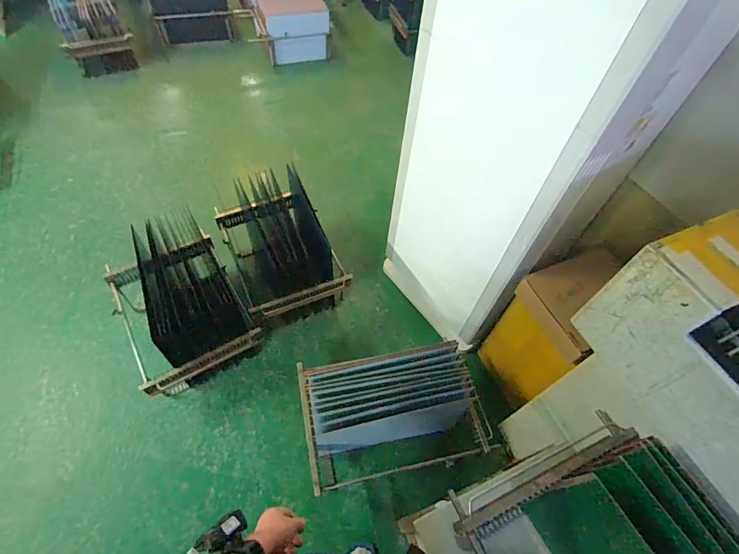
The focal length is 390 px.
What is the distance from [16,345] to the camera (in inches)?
62.18

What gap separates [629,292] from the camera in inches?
27.55

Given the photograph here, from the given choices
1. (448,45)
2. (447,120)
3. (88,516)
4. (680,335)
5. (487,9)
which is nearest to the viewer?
(680,335)

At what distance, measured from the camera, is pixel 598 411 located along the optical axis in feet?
2.778

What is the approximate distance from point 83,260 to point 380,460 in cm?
158.7

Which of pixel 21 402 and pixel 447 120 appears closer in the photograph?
pixel 447 120

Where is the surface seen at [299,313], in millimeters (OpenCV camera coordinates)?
(-297, 155, 1649)

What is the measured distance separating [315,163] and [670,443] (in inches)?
86.31

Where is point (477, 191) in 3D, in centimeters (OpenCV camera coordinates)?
(32.3, -25.6, 115.4)

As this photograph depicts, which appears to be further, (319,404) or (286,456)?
(286,456)

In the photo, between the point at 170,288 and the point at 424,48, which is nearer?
the point at 424,48

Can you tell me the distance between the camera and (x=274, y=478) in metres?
1.365

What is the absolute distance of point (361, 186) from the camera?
2338 mm

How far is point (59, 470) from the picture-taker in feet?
4.374

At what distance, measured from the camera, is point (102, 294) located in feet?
5.547

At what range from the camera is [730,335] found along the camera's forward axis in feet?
2.116

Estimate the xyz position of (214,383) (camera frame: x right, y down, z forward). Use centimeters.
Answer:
(-60.1, 41.2, 149.6)

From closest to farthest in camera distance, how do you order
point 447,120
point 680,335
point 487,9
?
point 680,335 → point 487,9 → point 447,120

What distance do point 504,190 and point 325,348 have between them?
1001 mm

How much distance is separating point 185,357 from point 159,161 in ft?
4.831

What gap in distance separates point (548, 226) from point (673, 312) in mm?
427

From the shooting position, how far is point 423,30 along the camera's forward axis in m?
1.034

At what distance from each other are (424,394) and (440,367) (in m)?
0.104
